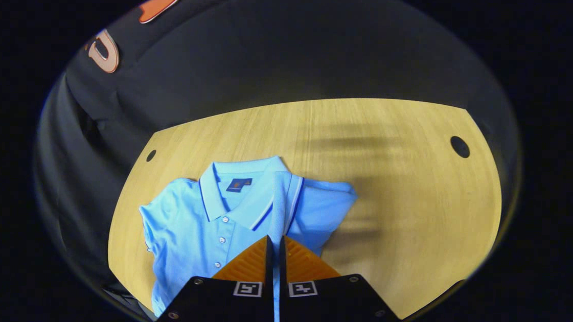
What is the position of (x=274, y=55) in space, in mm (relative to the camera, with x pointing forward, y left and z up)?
(222, 16, 202)

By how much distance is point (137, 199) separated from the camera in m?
0.311

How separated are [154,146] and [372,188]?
0.648 meters

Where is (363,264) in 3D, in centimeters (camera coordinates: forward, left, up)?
(13.5, -9.1, -13.0)

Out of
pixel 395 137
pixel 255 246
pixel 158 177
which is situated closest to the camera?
pixel 255 246

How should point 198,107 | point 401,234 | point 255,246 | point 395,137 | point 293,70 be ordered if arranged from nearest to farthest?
point 255,246 → point 401,234 → point 395,137 → point 293,70 → point 198,107

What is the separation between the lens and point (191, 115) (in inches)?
16.35

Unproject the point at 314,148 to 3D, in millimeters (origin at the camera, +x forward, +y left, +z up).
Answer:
(255, -45, 22)

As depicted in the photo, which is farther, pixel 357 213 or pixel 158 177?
pixel 158 177

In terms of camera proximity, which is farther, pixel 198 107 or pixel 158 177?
pixel 198 107

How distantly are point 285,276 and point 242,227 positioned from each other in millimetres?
149

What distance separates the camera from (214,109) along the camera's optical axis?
1.264 feet

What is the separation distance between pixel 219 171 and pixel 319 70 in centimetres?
27.6

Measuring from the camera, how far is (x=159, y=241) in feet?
0.680

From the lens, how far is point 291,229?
0.165 metres

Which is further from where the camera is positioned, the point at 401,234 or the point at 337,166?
the point at 337,166

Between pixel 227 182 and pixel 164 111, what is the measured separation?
1.259 feet

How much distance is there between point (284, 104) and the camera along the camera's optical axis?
0.348m

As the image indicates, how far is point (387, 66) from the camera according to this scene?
193 mm

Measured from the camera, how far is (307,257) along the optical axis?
98mm

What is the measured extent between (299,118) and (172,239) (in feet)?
1.172

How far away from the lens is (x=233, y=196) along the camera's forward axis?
244mm

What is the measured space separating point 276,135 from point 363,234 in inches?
9.12
